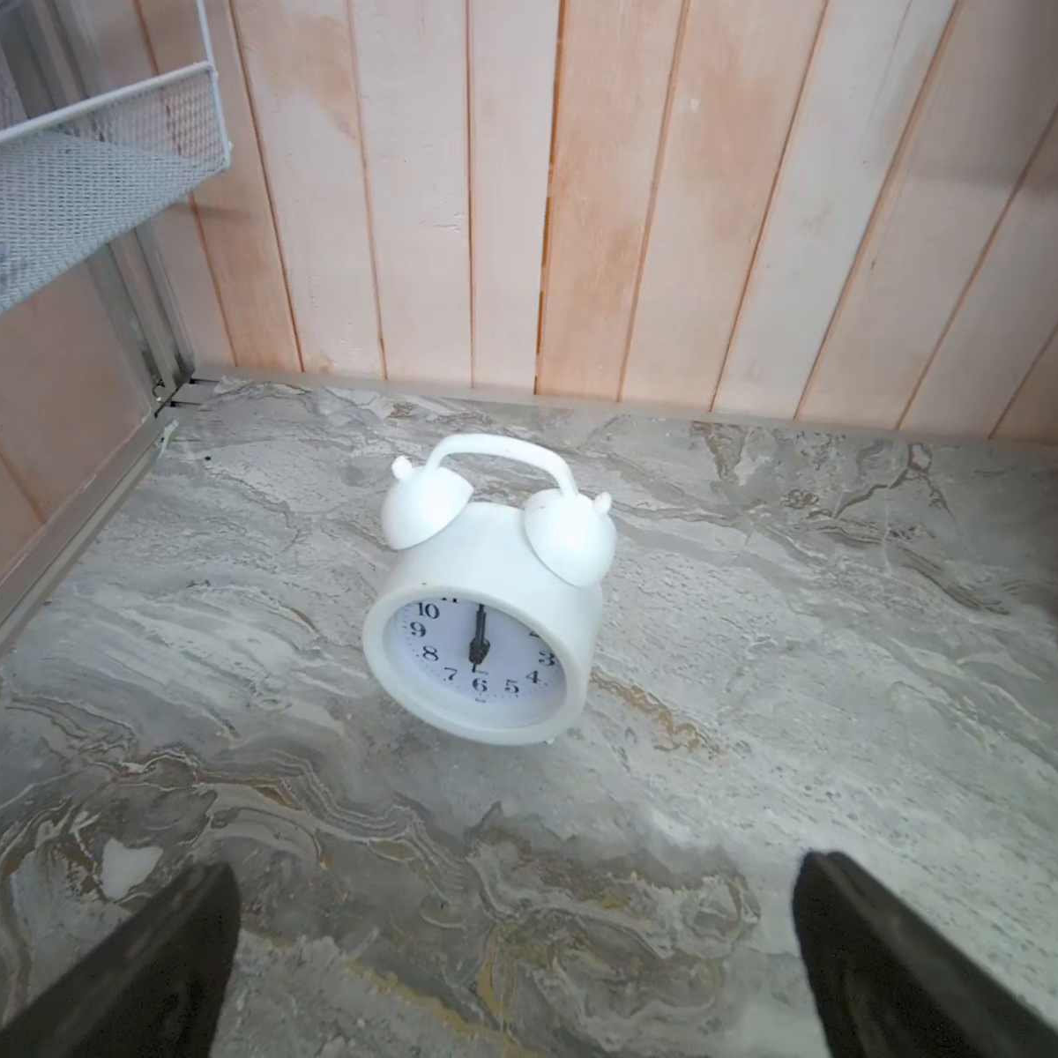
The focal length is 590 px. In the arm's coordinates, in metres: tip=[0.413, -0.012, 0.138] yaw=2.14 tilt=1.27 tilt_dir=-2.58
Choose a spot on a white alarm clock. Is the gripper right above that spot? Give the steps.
White alarm clock: pixel (481, 621)
Spot straight below the gripper: (505, 1027)
Error right in the image ≈ -0.011 m
Error up in the image ≈ 0.097 m
Image right, in the arm's axes = (cos(yaw), sin(yaw)) = (cos(2.14), sin(2.14)) = (-0.539, 0.842)
Image up, in the arm's axes = (-sin(yaw), cos(yaw)) = (-0.842, -0.539)
Move = error right * image right + error up * image up = -0.011 * (-0.539, 0.842) + 0.097 * (-0.842, -0.539) = (-0.076, -0.062) m
New position = tip + move = (0.413, -0.012) + (-0.076, -0.062) = (0.337, -0.074) m
Length of the move = sqrt((-0.076)^2 + (-0.062)^2) = 0.098 m
Lined up (within 0.02 m)? 0.098 >= 0.02, so no
